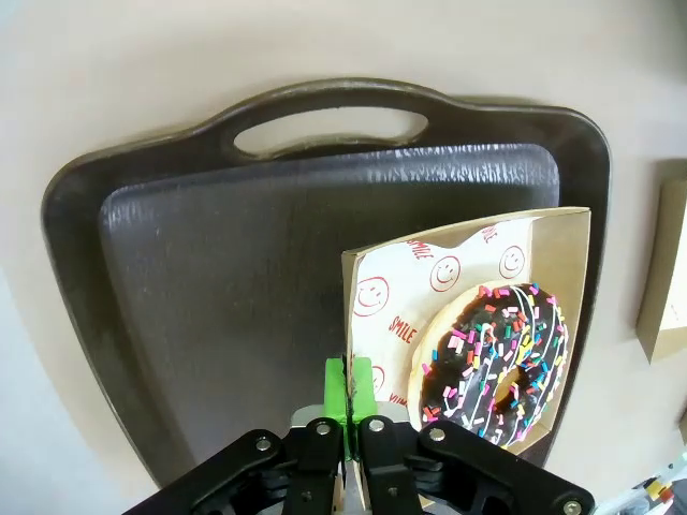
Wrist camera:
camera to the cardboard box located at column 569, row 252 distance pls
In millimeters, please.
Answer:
175
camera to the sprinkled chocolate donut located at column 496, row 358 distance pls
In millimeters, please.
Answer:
158
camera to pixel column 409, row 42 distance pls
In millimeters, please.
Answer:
158
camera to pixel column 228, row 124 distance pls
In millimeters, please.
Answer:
148
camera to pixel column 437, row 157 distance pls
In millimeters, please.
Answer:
177
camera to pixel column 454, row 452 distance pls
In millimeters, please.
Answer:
90
